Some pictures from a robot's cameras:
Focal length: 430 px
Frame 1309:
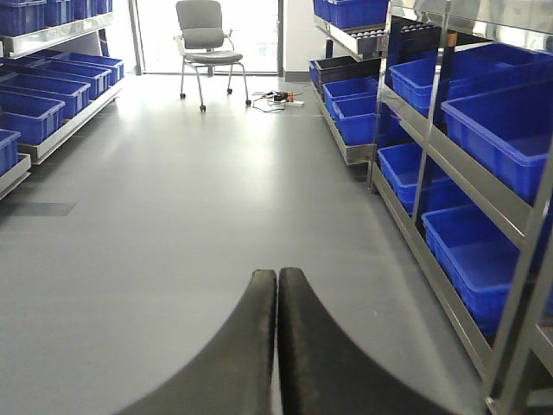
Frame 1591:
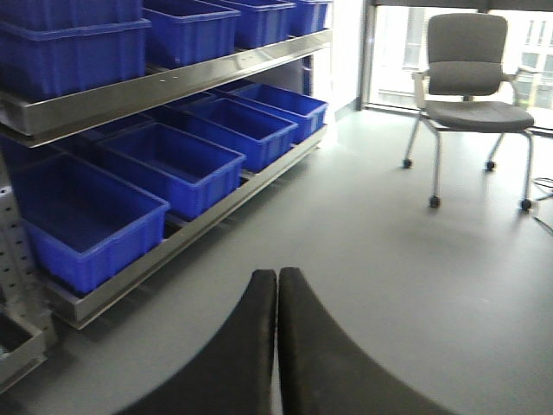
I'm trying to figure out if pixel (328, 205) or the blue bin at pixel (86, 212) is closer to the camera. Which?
The blue bin at pixel (86, 212)
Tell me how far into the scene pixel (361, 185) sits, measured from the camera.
2.39m
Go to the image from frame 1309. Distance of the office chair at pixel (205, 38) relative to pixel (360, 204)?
2.61m
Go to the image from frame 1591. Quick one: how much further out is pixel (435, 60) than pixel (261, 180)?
0.34m
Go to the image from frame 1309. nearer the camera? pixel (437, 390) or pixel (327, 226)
Pixel (437, 390)
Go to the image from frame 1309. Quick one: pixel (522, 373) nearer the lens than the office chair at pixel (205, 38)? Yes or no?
Yes
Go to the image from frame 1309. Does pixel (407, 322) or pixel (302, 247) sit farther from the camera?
Pixel (302, 247)
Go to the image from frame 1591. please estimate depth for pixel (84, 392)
1.20m
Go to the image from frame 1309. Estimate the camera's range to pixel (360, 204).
2.17m
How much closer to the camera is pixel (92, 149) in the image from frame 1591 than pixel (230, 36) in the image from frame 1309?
2.51m
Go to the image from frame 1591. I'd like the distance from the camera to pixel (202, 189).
1.55m
